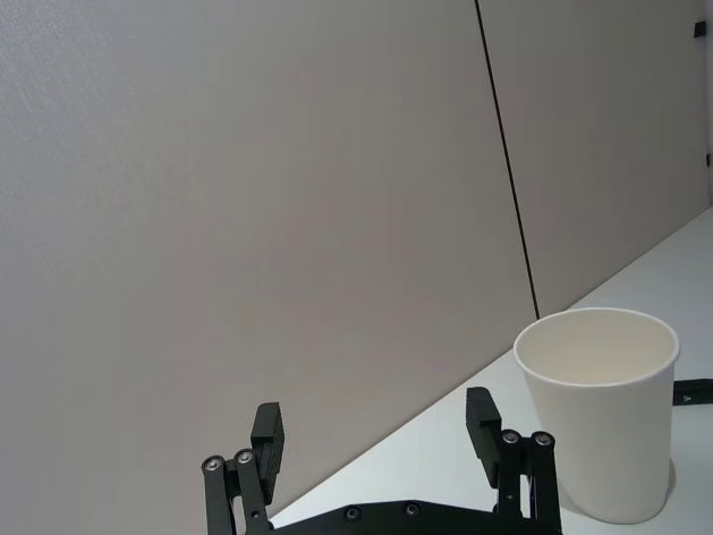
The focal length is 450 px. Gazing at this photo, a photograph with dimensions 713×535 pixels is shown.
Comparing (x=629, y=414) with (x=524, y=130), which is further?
(x=524, y=130)

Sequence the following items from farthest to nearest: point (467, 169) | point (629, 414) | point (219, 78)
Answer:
point (467, 169), point (219, 78), point (629, 414)

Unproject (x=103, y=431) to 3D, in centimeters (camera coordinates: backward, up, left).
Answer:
(-29.0, -10.7, 16.5)

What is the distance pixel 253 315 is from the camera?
0.34 m

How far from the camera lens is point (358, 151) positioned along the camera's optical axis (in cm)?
36.7

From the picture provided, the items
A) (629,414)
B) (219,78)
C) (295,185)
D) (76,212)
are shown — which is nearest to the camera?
(629,414)

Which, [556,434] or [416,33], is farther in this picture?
[416,33]

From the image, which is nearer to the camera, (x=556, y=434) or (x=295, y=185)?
(x=556, y=434)

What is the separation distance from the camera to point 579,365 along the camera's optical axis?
303mm

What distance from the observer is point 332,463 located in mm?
379

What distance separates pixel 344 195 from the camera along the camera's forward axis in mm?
364

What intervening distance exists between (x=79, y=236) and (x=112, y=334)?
0.07m

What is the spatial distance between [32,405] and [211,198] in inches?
6.61

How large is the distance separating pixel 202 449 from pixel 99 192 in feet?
0.63

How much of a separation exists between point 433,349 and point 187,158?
272 mm

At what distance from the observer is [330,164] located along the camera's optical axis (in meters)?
0.35

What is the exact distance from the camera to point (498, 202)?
0.45 metres

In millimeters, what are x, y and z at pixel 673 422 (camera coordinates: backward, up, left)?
(-335, -117, -240)

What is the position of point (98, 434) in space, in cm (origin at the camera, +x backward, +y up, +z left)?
(-28.9, -10.9, 16.8)

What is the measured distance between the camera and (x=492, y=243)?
45.3cm

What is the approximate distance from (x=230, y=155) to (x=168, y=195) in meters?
0.05

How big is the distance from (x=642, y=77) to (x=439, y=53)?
1.090ft

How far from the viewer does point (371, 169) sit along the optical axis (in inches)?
14.73
